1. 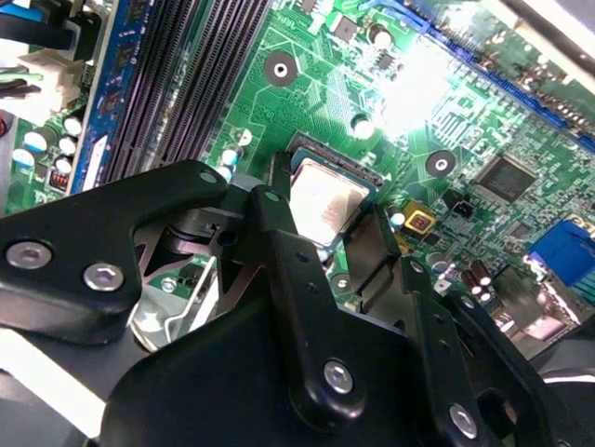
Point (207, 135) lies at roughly 6 inches from the camera.
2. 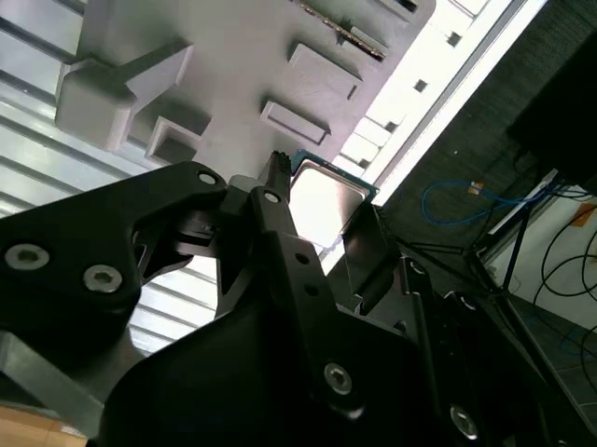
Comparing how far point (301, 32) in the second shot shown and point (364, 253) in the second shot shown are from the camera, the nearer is point (364, 253) in the second shot shown.
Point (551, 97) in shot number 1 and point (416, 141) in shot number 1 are 2 inches apart.
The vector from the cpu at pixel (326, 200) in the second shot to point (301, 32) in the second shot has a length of 7 inches.
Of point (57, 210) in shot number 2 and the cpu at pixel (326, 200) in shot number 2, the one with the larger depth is the cpu at pixel (326, 200) in shot number 2.
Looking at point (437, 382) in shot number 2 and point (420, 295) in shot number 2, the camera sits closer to point (437, 382) in shot number 2.
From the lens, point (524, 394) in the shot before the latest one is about 4 inches away.
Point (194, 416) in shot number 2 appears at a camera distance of 2 inches.
